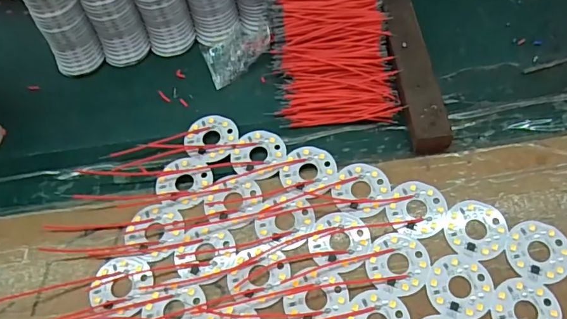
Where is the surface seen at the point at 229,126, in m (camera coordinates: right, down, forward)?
(-0.031, -0.019, 0.268)

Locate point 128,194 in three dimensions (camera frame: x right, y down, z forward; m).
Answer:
(-0.086, 0.020, 0.258)

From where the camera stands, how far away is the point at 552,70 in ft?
0.85

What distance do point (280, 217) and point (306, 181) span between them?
0.97 inches

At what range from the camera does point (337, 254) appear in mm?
221

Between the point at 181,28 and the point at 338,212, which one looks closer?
the point at 338,212

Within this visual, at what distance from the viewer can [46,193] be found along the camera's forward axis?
26.7 centimetres

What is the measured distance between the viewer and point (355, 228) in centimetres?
22.7

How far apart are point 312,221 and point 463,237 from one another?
0.251ft

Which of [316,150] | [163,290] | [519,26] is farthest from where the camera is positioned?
[519,26]

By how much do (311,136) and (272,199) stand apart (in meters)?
0.05

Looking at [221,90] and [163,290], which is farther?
[221,90]

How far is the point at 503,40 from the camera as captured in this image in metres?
0.28

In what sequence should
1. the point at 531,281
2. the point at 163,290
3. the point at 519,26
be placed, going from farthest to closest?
the point at 519,26
the point at 163,290
the point at 531,281

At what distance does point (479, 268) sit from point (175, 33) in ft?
0.76

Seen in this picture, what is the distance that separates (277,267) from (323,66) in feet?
0.40

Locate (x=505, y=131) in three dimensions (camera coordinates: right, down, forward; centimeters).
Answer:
(12.6, -1.6, 24.5)

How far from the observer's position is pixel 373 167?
0.24 metres

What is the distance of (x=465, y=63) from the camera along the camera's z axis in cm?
27.0

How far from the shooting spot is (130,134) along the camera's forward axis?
280 millimetres

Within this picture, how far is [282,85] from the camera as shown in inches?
10.96

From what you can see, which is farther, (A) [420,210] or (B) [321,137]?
(B) [321,137]

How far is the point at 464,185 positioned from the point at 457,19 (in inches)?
4.79
